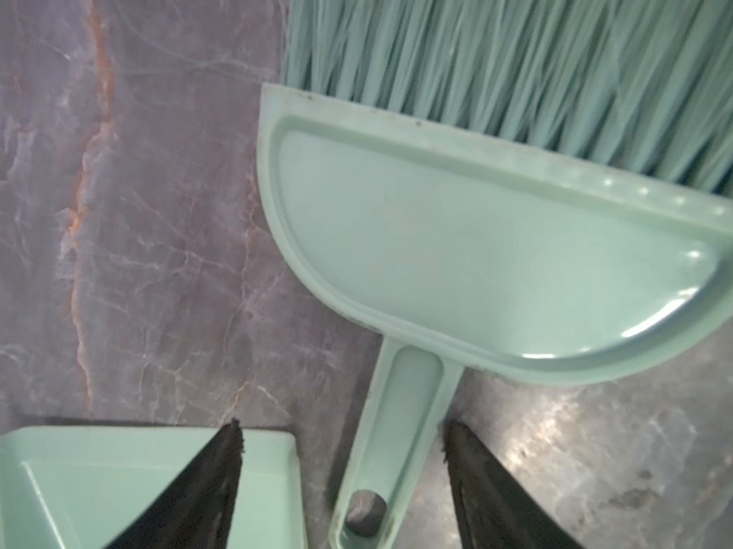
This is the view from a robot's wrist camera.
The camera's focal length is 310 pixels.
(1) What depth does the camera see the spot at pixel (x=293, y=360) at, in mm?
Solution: Roughly 105 mm
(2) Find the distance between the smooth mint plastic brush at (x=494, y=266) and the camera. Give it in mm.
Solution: Roughly 85 mm
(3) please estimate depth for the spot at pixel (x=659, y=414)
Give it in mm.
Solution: Roughly 90 mm
